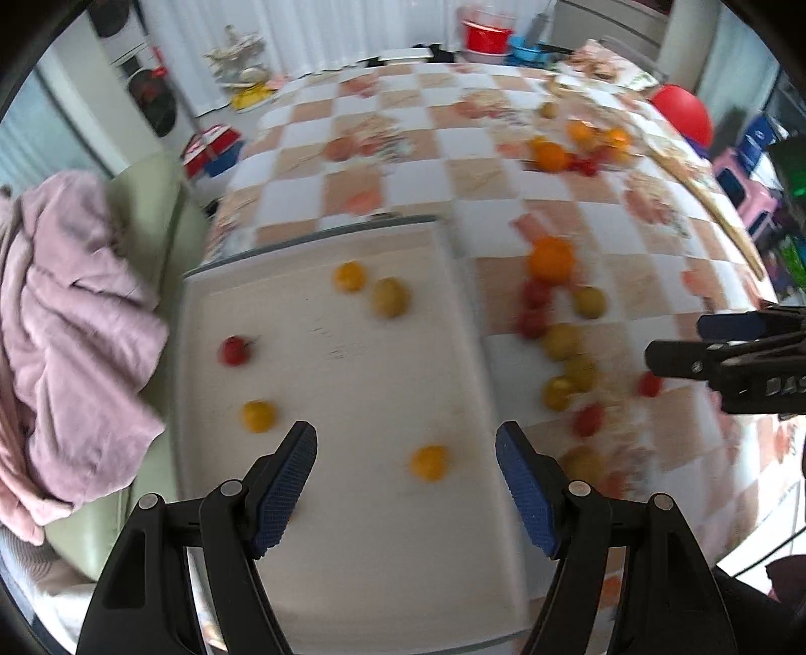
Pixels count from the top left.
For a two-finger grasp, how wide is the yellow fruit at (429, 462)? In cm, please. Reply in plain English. Maybe 2.2 cm.
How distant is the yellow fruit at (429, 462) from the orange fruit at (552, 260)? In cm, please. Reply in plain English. Close to 16.3 cm.
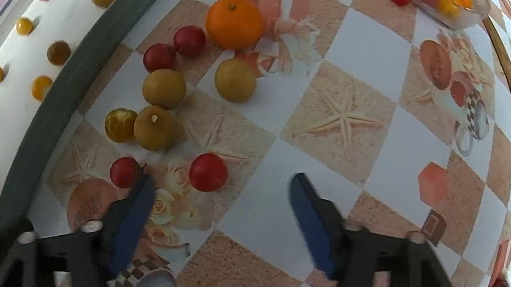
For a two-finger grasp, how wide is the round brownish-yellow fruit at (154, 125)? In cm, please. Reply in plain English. Maybe 2.5 cm.
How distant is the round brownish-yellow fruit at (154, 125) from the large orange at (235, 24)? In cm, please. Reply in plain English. Close to 7.9 cm.
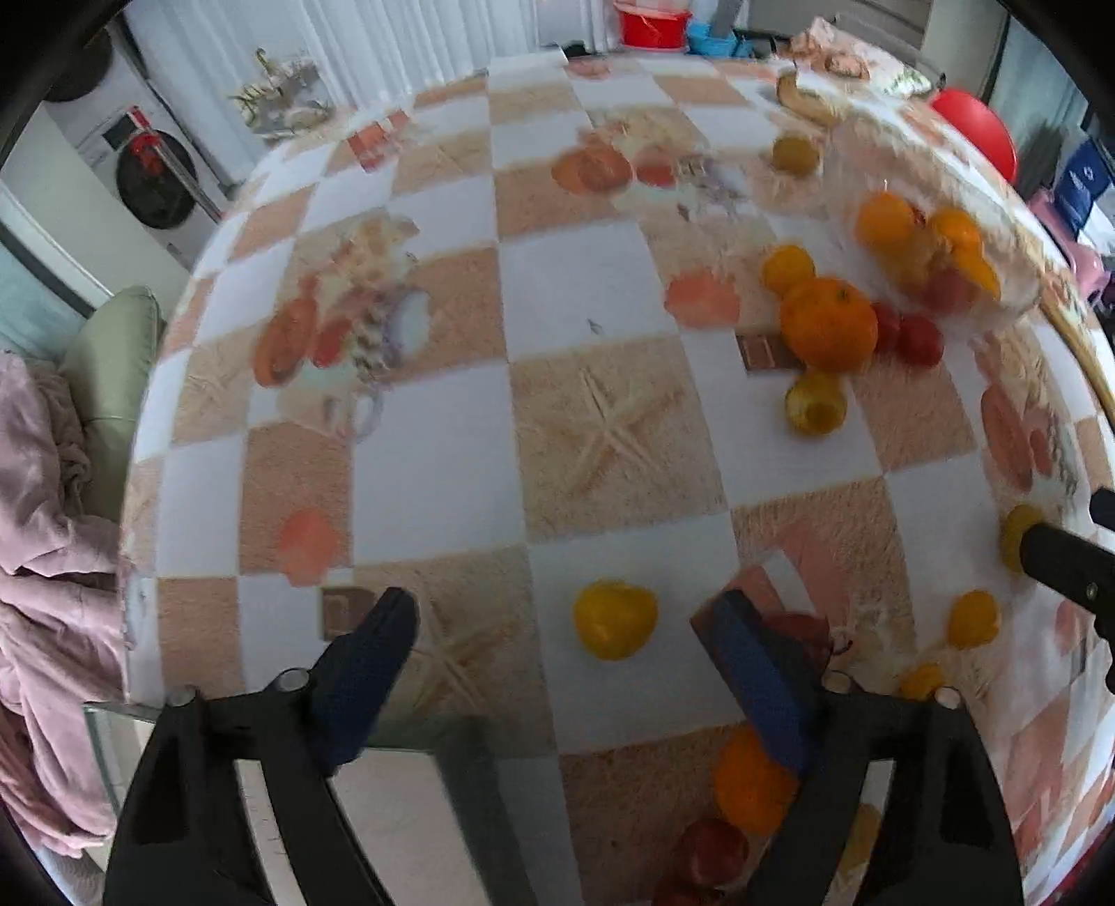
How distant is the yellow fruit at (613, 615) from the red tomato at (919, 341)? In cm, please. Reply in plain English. Close to 15.5 cm.
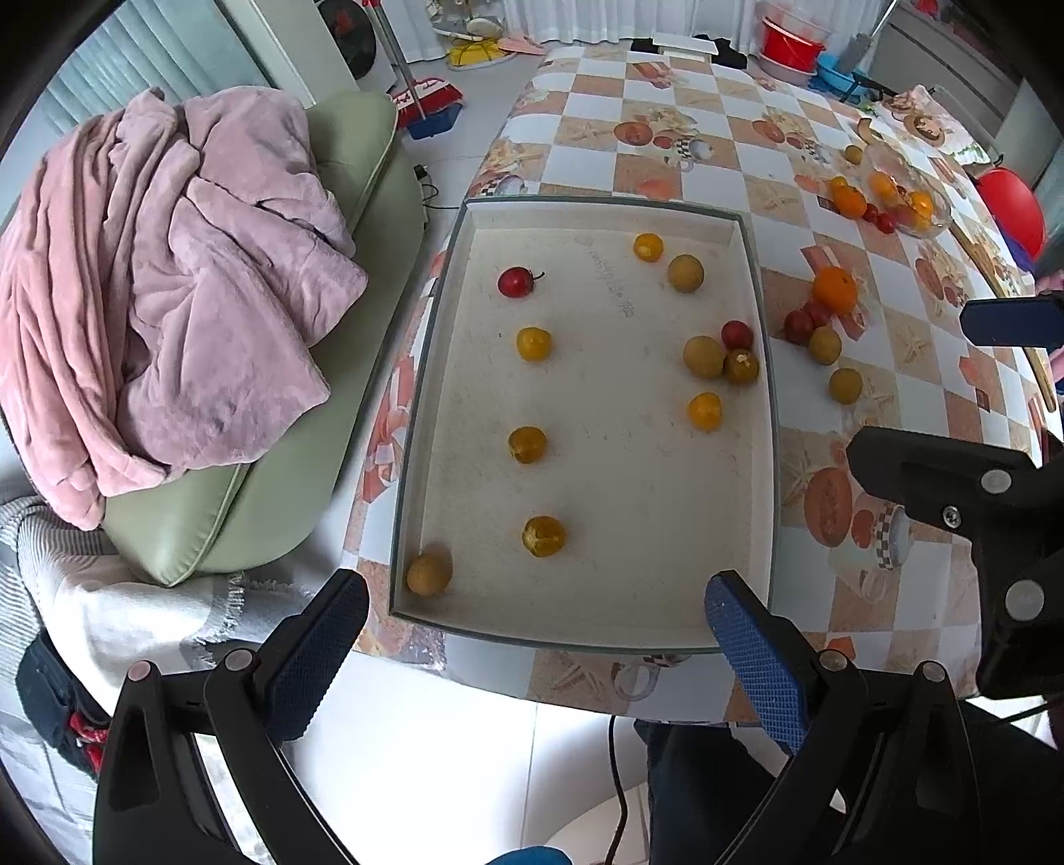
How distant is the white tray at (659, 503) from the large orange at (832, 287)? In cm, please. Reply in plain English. Close to 21.3 cm.
